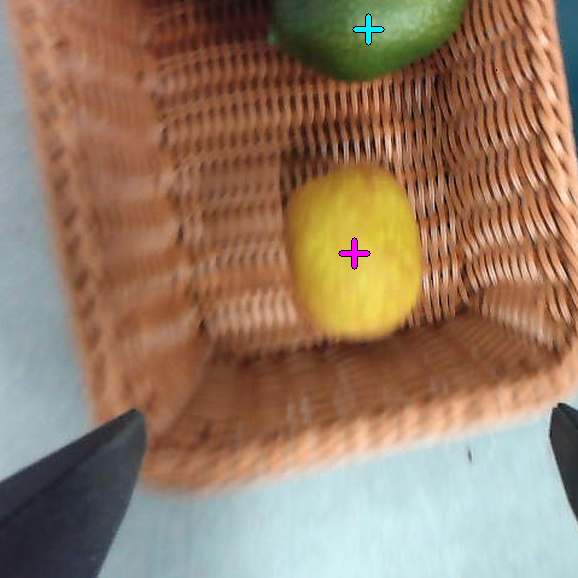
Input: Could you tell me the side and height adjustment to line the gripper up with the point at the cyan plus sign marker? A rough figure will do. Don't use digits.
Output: one centimetre to the right, then nine centimetres up
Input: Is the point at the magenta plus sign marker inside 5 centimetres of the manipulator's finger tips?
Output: no
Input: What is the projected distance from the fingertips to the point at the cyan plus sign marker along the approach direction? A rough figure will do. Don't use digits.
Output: thirteen centimetres
